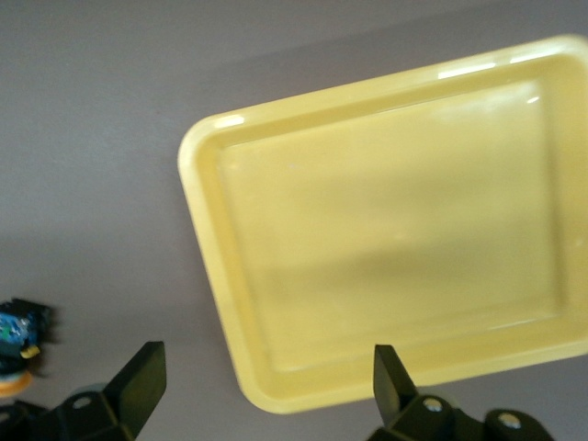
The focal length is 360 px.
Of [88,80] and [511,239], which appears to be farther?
[511,239]

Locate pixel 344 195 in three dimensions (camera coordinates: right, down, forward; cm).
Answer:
(4.3, -2.3, 31.2)

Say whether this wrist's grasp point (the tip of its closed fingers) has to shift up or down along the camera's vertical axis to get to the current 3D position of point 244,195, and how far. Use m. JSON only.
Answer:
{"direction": "up", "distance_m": 0.083}

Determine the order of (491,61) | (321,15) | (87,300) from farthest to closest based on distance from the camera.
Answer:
1. (87,300)
2. (321,15)
3. (491,61)

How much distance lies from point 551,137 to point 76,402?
0.368 meters

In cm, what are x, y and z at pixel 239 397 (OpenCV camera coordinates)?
(-5.6, 17.3, 34.8)

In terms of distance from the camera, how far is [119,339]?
33.8 centimetres

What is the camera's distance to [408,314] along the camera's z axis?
13.12 inches

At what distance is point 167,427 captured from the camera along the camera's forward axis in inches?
13.98

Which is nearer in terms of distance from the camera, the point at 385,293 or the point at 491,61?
the point at 491,61

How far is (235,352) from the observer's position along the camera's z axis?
0.310 m

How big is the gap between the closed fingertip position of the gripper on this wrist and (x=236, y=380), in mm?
210

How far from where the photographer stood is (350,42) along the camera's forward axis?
291 mm

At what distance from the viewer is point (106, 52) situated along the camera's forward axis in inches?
11.51

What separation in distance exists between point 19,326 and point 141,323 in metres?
0.099

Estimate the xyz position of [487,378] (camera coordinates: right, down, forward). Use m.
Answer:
(0.187, 0.153, 0.344)

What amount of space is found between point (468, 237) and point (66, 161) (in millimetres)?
362

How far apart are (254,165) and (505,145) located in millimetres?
217

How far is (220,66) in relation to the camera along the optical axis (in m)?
0.294

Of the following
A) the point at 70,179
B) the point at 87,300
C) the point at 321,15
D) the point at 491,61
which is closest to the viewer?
the point at 491,61

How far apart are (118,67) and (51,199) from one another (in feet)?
0.431

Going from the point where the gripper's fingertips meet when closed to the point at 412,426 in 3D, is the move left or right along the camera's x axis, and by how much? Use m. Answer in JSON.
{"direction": "right", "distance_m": 0.042}

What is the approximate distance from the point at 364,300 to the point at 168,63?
0.881ft

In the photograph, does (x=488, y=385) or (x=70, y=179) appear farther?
(x=488, y=385)

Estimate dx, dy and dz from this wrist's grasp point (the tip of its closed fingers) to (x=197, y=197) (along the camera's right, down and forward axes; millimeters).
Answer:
(-68, -80, 119)

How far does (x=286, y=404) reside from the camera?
320 mm

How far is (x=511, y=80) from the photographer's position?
293mm
